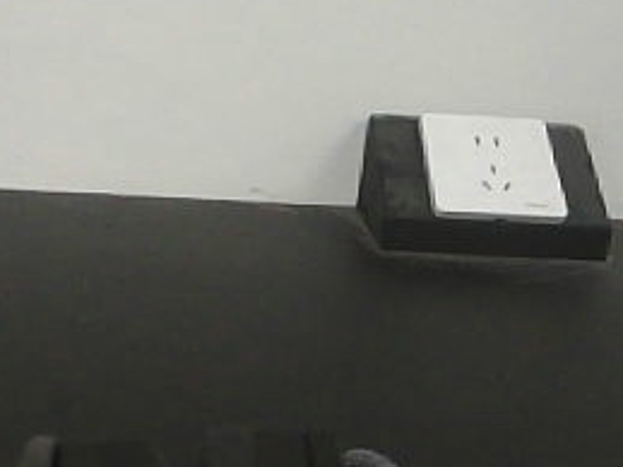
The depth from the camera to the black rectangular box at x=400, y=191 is 78cm.
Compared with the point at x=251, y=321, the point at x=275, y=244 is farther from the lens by 12cm.
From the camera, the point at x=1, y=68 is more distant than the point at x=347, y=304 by 10cm.
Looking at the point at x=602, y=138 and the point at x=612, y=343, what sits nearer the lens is the point at x=612, y=343.
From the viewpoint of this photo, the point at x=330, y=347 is 62cm away.
